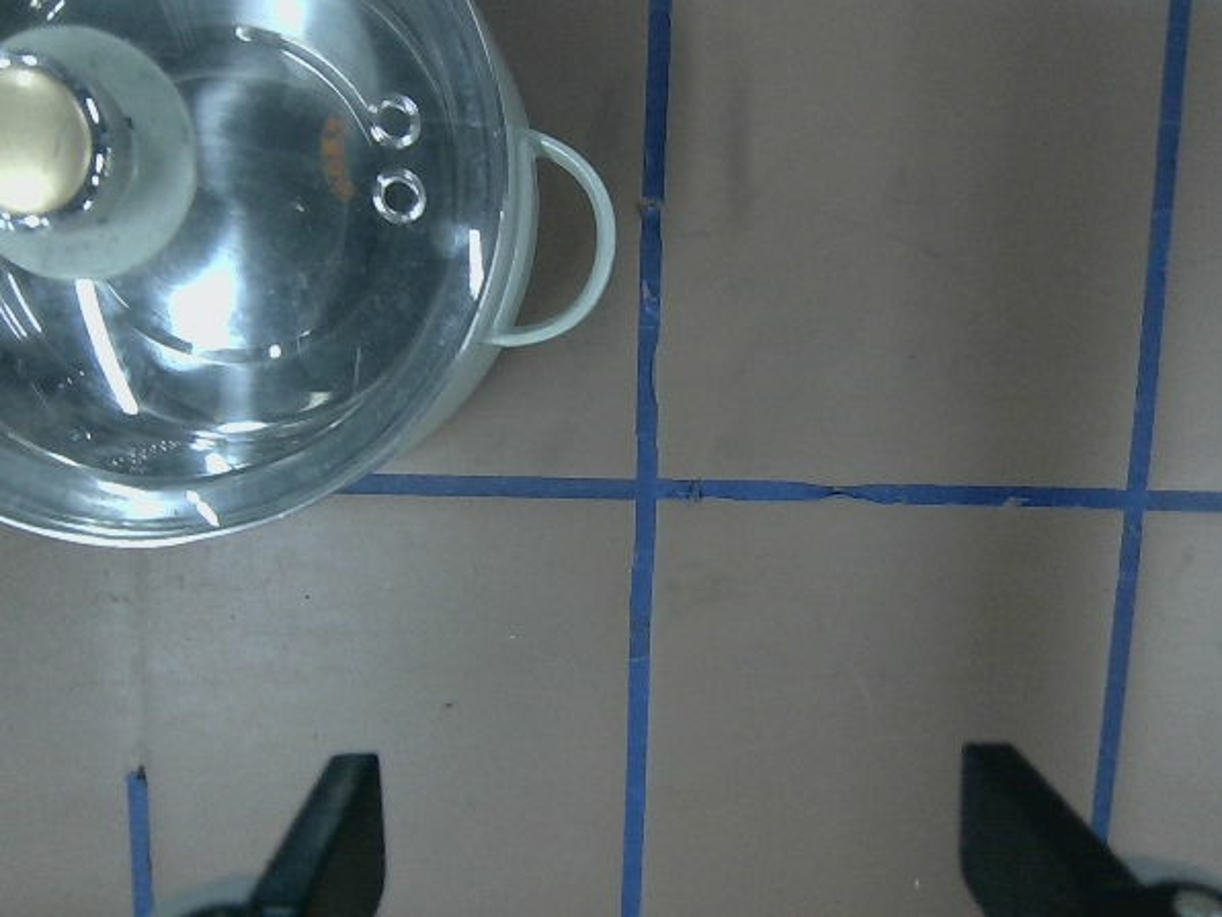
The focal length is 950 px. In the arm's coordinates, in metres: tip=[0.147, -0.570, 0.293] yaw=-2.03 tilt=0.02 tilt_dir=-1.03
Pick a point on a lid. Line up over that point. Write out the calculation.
Lid: at (296, 310)
Going straight down, the gripper lands at: (615, 500)
Offset right in the picture: about -0.127 m
Offset up in the picture: about 0.089 m
Picture right, in the arm's axes = (cos(yaw), sin(yaw)) = (cos(-2.03), sin(-2.03)) = (-0.443, -0.896)
Picture up, in the arm's axes = (-sin(yaw), cos(yaw)) = (0.896, -0.443)
Move = offset right * picture right + offset up * picture up = -0.127 * (-0.443, -0.896) + 0.089 * (0.896, -0.443) = (0.136, 0.074) m
Target = tip + move = (0.147, -0.570) + (0.136, 0.074) = (0.283, -0.496) m
Length of the move = sqrt(0.136^2 + 0.074^2) = 0.155 m
Lined up to begin with (within 0.02 m)? 0.155 >= 0.02, so no
